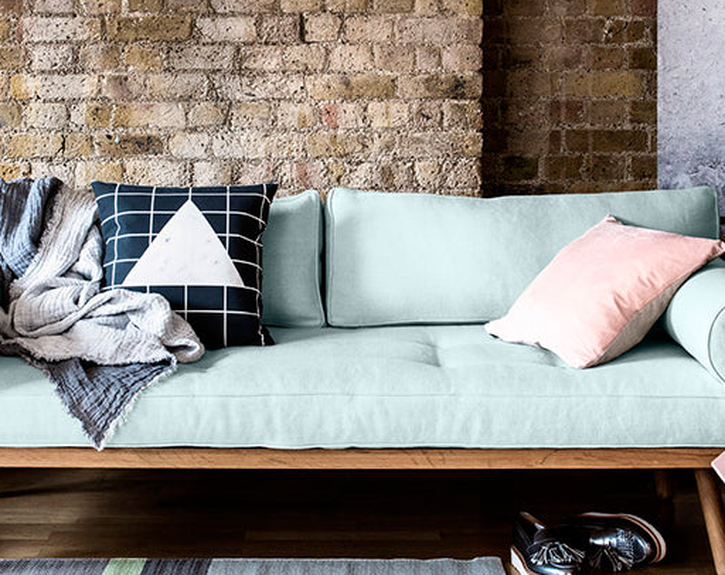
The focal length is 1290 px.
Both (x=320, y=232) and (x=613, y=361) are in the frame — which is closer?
(x=613, y=361)

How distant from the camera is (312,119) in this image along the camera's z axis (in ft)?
12.4

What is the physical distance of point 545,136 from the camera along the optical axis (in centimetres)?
402

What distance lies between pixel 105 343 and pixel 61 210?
586mm

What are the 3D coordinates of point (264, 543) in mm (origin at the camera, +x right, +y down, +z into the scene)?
(-237, 613, 3115)

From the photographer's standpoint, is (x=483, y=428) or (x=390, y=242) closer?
(x=483, y=428)

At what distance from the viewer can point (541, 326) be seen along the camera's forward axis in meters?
2.99

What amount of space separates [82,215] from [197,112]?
59cm

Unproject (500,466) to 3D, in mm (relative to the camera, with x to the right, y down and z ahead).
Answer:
(294, 382, 2784)

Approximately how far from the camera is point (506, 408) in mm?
2760

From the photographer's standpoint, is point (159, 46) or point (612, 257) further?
point (159, 46)

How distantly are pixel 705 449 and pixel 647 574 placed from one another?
0.34 meters

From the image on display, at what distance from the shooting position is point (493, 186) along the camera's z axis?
13.3 feet

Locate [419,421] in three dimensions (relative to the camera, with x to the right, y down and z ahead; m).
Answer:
(0.12, 0.28, 2.76)

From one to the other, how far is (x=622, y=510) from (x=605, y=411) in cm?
70

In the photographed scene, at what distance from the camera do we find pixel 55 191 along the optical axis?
11.1ft

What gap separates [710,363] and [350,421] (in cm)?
77

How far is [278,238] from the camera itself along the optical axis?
11.1 feet

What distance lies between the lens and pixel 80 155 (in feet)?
12.4

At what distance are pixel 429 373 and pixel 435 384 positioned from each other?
37mm

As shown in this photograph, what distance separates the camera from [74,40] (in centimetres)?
374
